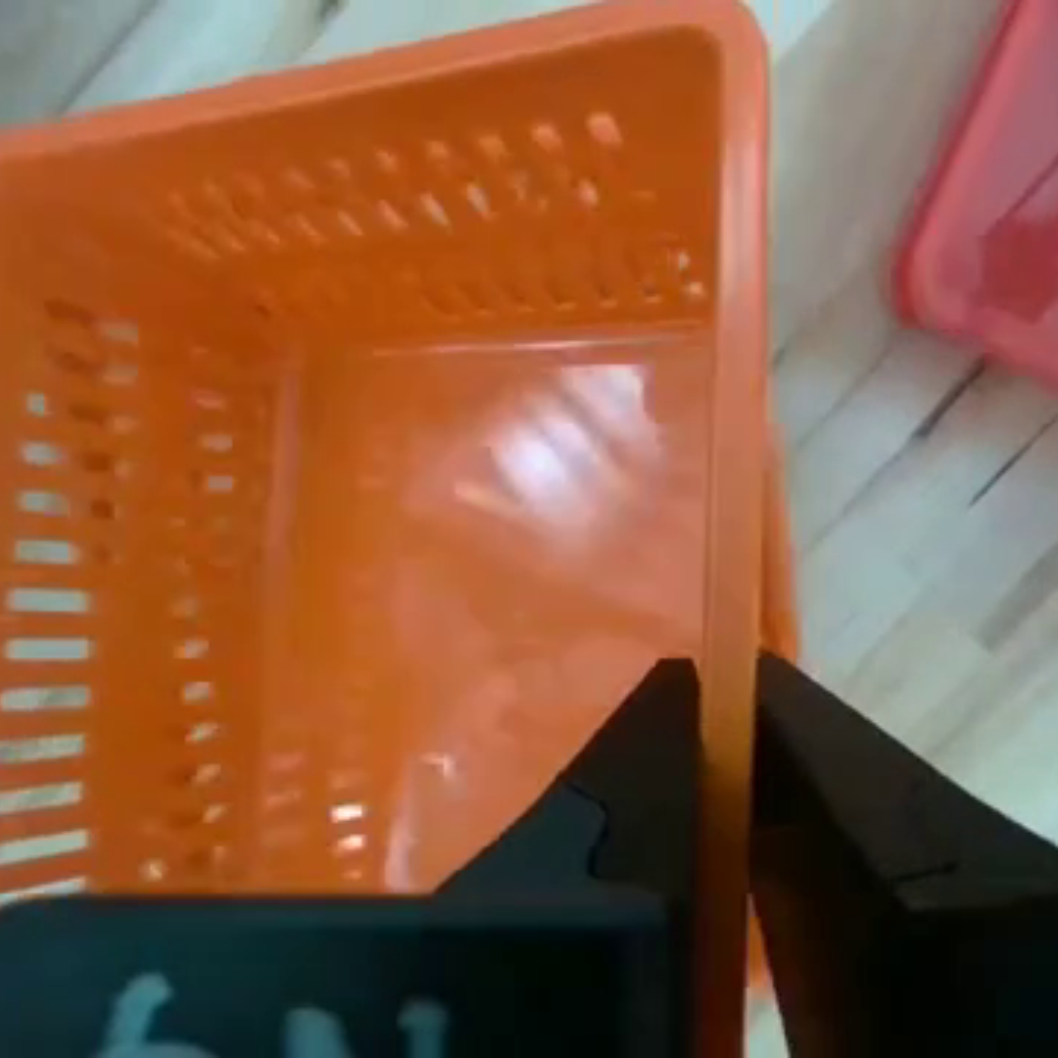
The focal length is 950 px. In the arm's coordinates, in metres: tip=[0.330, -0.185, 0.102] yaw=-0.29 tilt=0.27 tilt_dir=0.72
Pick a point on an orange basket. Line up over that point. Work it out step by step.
Orange basket: pixel (345, 559)
Going straight down, the gripper lands at: (641, 599)
Error right in the picture: about -0.052 m
Error up in the picture: about 0.004 m
Picture right, in the arm's axes = (cos(yaw), sin(yaw)) = (cos(-0.29), sin(-0.29)) = (0.958, -0.286)
Picture up, in the arm's axes = (-sin(yaw), cos(yaw)) = (0.286, 0.958)
Move = error right * picture right + error up * picture up = -0.052 * (0.958, -0.286) + 0.004 * (0.286, 0.958) = (-0.049, 0.019) m
Goal = tip + move = (0.330, -0.185) + (-0.049, 0.019) = (0.281, -0.166) m
Length of the move = sqrt((-0.049)^2 + 0.019^2) = 0.053 m
Lined up before the move (within 0.02 m)? 0.053 >= 0.02, so no
